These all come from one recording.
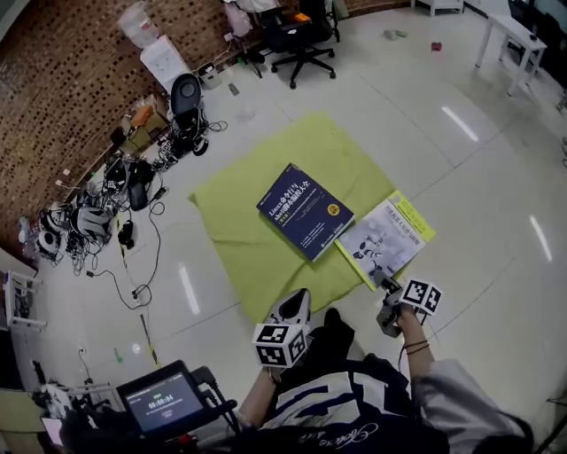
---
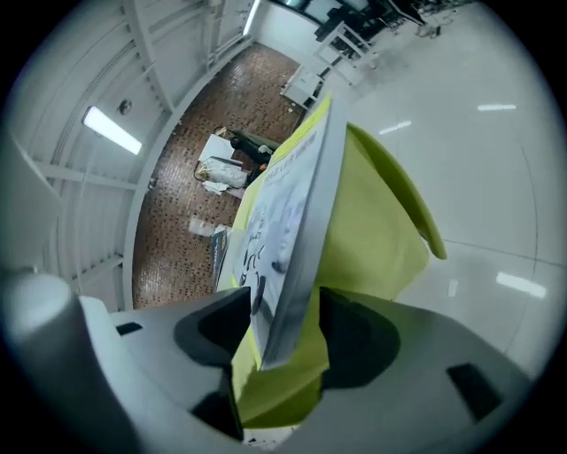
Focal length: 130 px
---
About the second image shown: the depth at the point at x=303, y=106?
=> About 2.8 metres.
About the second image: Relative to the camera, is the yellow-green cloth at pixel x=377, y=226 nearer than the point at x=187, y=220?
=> Yep.
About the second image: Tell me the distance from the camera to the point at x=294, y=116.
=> About 2.8 metres.
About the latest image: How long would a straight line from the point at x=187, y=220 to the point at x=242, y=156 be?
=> About 1.7 metres.
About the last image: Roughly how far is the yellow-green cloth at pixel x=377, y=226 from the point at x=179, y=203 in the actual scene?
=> About 3.0 metres.
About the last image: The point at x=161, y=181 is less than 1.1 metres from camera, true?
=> Nope.
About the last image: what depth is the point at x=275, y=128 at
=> About 2.7 metres.
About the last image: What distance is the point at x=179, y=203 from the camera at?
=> About 2.2 metres.
